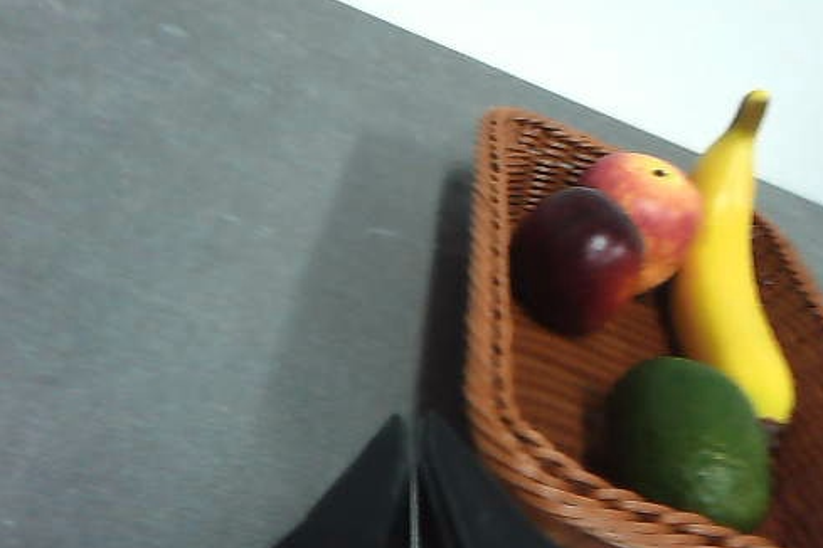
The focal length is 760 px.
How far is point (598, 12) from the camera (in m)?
0.68
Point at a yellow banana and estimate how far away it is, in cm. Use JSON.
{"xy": [726, 278], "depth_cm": 39.2}
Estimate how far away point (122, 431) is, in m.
0.25
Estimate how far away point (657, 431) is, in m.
0.27
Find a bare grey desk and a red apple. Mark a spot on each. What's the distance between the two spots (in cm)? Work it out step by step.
Bare grey desk: at (118, 271), depth ≈ 30.3 cm
Red apple: at (650, 209), depth ≈ 38.5 cm
Offset across the image ≈ 23.8 cm
Depth offset = 38.5 - 30.3 = 8.2 cm
Distance = √(offset across the image² + depth offset²) = √(23.8² + 8.2²) = 25.2 cm
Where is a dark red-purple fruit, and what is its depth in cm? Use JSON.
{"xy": [574, 258], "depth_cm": 34.4}
